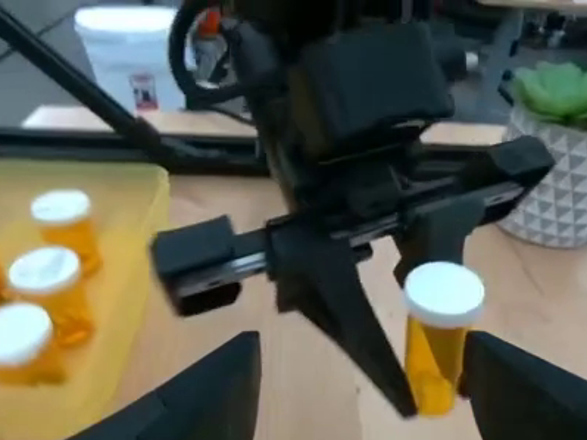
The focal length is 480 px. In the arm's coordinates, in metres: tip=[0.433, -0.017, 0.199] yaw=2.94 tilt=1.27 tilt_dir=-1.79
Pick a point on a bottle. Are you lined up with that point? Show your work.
Bottle: pixel (440, 353)
Going straight down, the gripper lands: below the picture
Offset right in the picture ≈ 0.034 m
Offset up in the picture ≈ 0.035 m
Picture right, in the arm's axes = (cos(yaw), sin(yaw)) = (cos(2.94), sin(2.94)) = (-0.980, 0.200)
Picture up, in the arm's axes = (-sin(yaw), cos(yaw)) = (-0.200, -0.980)
Move = offset right · picture right + offset up · picture up = 0.034 · (-0.980, 0.200) + 0.035 · (-0.200, -0.980) = (-0.040, -0.028) m
Goal = tip + move = (0.433, -0.017) + (-0.040, -0.028) = (0.393, -0.045) m
Length of the move = √((-0.040)² + (-0.028)²) = 0.049 m
Lined up (within 0.02 m)? 0.049 ≥ 0.02, so no
